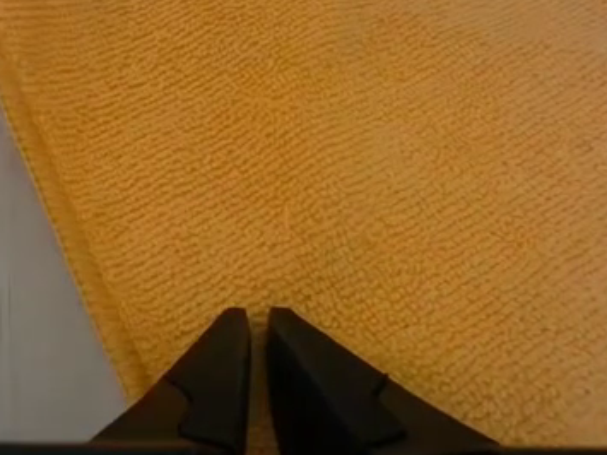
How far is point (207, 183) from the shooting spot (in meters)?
0.114

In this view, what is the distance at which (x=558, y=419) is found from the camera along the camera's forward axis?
0.368 ft

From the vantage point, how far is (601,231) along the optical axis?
0.411 ft

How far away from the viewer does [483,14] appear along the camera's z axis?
13.7 centimetres

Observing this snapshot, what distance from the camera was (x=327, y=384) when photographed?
0.074m

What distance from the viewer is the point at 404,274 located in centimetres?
11.5

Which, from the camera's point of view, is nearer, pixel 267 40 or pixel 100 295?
pixel 100 295

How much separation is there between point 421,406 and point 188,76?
85mm

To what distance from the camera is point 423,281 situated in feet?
0.379

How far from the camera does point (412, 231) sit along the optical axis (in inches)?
4.66

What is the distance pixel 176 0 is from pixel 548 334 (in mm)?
106

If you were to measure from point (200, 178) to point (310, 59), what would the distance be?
0.038m

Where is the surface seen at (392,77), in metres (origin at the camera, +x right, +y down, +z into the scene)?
(0.019, -0.033, 0.129)

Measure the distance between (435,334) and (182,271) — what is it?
51mm

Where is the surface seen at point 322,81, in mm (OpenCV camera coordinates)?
(4, -32, 126)

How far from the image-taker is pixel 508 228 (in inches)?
4.81

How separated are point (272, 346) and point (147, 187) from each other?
0.042 m

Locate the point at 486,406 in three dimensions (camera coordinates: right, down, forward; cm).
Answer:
(3.4, 3.4, 11.0)

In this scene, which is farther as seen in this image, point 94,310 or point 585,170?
point 585,170

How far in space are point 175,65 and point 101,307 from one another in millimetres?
56

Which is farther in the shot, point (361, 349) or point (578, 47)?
point (578, 47)
